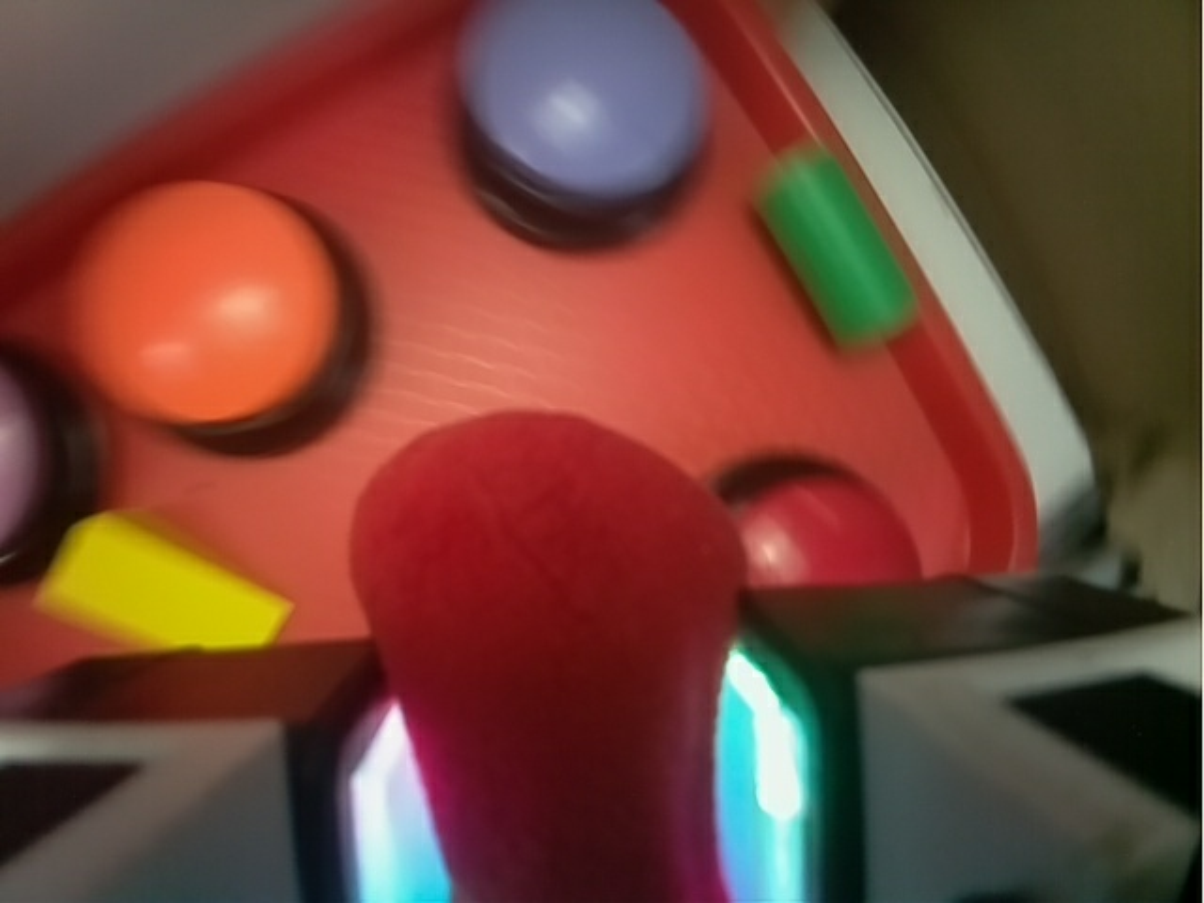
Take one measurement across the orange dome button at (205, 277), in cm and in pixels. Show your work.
True span: about 7.5 cm
Edge pixels: (205, 181), (205, 431)
Span in the image = 431 - 181 = 250 px
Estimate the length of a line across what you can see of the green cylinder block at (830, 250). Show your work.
True span: about 3.2 cm
Edge pixels: (793, 273), (876, 224)
Span in the image = sqrt((876 - 793)^2 + (273 - 224)^2) = 96 px
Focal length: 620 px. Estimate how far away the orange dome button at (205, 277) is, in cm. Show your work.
Depth = focal length * true span / span in the image = 620 * 7.5 / 250 = 18.6 cm
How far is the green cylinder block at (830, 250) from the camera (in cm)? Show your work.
Depth = focal length * true span / span in the image = 620 * 3.2 / 96 = 20.7 cm
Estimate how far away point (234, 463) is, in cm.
20.4
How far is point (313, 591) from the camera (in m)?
0.205
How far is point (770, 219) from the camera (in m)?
0.215
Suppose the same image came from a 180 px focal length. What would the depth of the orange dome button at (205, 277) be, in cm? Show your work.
Depth = focal length * true span / span in the image = 180 * 7.5 / 250 = 5.4 cm
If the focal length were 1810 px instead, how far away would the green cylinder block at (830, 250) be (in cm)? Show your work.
Depth = focal length * true span / span in the image = 1810 * 3.2 / 96 = 60.3 cm
